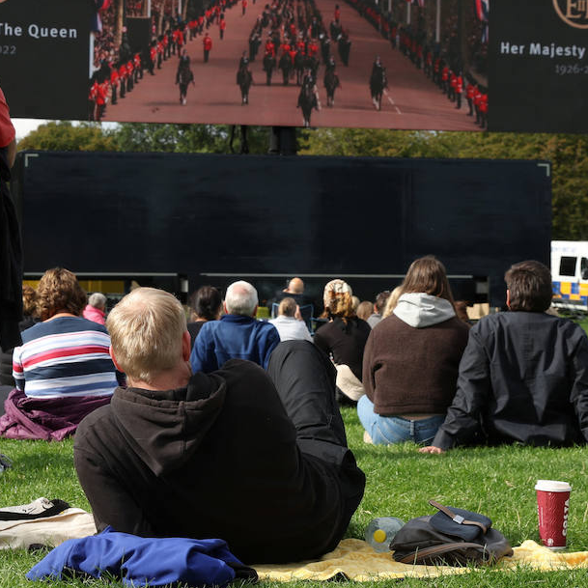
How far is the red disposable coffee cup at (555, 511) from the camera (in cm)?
406.2
